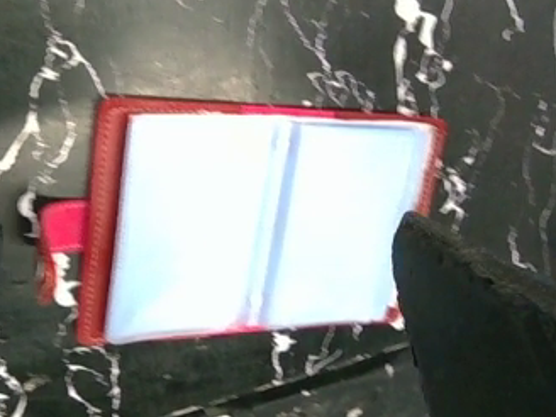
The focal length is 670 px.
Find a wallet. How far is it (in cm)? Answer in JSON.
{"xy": [231, 219], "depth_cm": 27.2}
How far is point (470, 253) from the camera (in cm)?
11.3
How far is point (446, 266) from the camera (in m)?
0.117
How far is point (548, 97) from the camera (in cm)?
32.8
